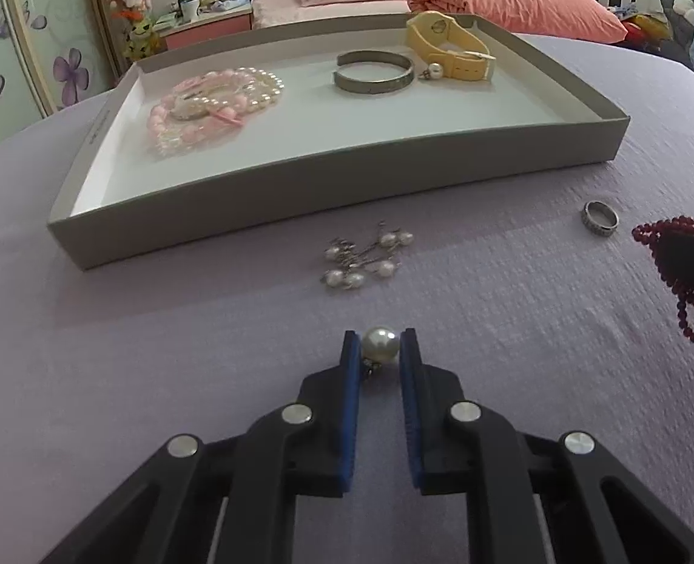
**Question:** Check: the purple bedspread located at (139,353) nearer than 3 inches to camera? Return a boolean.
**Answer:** false

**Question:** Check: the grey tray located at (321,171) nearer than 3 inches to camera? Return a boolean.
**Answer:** false

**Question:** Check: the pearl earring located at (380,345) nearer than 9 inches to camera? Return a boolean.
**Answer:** true

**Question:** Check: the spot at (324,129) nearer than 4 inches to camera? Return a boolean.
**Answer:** false

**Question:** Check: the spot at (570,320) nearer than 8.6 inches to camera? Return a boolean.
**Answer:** true

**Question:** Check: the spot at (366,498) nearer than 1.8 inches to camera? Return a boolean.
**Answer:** false

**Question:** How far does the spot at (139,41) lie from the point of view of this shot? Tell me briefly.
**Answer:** Estimated at 55.4 inches.

